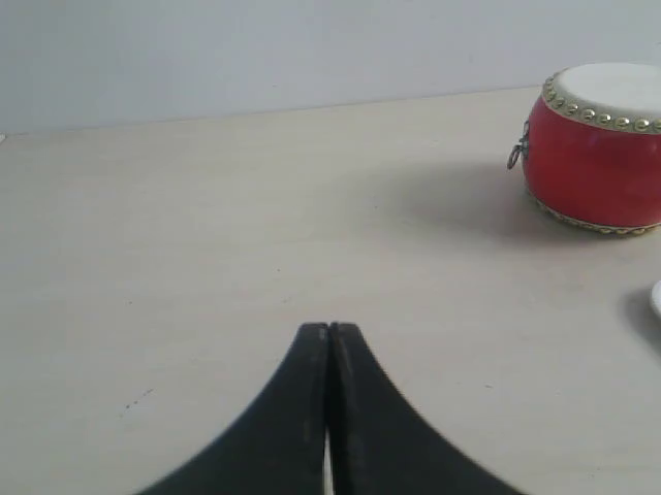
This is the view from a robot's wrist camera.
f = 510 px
- distance camera to the point at column 227, row 446: 0.069 metres
- distance camera to the point at column 635, row 152: 0.368 metres
- distance camera to the point at column 127, row 409: 0.317 metres
- distance camera to the point at column 454, row 168: 0.527 metres
- distance camera to the point at column 634, row 156: 0.369 metres
- distance camera to the point at column 250, row 221: 0.473 metres
- the point at column 470, row 350 range from camera: 0.336 metres
